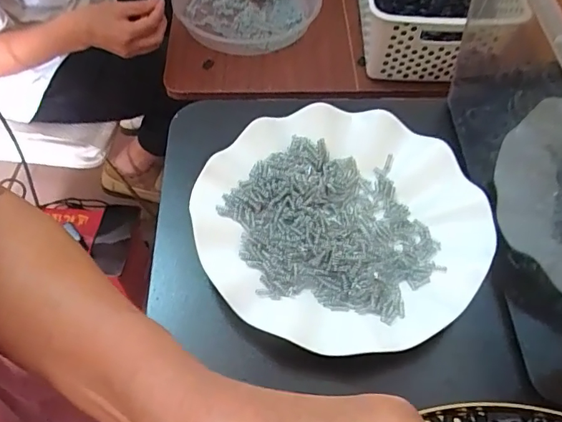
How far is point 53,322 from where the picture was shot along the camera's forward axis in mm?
234

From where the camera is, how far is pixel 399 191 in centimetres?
34.5

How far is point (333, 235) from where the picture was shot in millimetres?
303

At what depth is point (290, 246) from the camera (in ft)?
1.013

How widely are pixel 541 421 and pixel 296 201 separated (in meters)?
0.187

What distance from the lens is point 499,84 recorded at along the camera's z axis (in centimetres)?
37.7

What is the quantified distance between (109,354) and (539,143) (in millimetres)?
318

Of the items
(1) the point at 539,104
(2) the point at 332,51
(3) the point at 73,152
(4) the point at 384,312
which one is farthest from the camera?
(3) the point at 73,152

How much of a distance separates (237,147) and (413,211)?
0.427ft

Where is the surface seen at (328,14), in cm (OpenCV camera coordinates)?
(8.0, -33.5, 85.2)

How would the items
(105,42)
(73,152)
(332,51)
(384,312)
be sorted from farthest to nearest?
(73,152), (332,51), (105,42), (384,312)

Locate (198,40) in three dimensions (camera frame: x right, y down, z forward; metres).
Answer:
(-0.130, -0.263, 0.763)

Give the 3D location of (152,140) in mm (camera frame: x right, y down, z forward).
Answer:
(-282, -154, 1056)

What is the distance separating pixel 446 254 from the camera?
1.015 feet

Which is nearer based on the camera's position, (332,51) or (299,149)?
(299,149)

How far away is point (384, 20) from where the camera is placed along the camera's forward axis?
25.81 inches

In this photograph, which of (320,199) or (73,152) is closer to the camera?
(320,199)

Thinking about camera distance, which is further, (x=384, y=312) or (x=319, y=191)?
(x=319, y=191)

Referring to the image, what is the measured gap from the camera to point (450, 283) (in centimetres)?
29.4

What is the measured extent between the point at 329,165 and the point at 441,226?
0.287 ft

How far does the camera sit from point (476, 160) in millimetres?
360

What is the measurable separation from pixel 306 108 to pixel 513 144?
5.85 inches

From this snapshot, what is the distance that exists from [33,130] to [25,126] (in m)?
0.019
